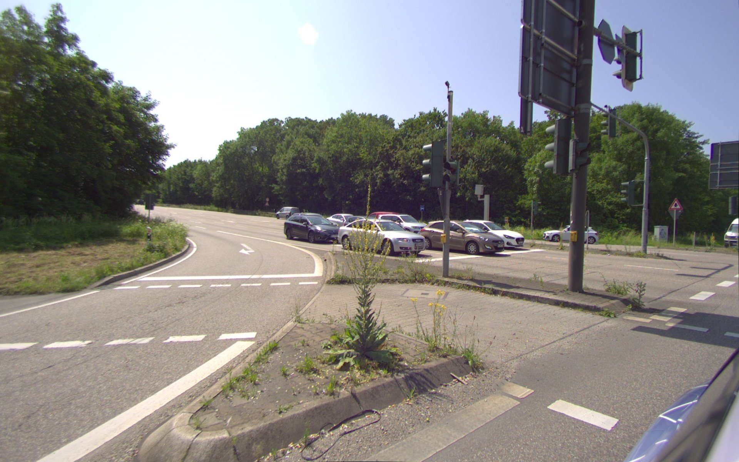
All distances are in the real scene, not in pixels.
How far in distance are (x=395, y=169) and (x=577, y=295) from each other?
40961mm

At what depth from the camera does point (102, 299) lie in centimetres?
757

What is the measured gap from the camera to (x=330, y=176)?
53.8 meters

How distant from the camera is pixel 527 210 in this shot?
40.8 metres

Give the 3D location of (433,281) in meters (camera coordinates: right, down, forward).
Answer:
(1.68, 1.27, 9.26)

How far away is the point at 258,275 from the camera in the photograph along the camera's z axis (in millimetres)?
10530

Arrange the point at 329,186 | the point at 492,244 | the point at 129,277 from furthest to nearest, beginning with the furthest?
the point at 329,186 > the point at 492,244 > the point at 129,277

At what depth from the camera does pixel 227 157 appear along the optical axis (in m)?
72.3

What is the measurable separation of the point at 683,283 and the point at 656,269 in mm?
3273

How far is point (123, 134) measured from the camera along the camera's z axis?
22.6 meters

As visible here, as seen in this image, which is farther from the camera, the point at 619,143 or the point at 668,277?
the point at 619,143

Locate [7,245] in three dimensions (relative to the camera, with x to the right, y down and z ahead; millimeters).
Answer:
(-12061, 606, 12903)

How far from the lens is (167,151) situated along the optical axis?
27349 millimetres

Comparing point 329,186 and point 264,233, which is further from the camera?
point 329,186

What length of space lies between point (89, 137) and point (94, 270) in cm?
1302

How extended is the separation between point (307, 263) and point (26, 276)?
714 centimetres

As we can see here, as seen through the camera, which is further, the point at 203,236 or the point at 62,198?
the point at 203,236

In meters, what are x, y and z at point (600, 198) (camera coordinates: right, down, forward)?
(24.50, -2.77, 39.74)

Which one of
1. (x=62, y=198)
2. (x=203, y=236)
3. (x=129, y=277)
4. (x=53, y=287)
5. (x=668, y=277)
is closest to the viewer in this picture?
(x=53, y=287)

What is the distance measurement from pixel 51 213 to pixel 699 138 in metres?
62.7

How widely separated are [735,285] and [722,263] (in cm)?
715

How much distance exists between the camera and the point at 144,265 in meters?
11.5

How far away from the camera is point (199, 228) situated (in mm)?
31333
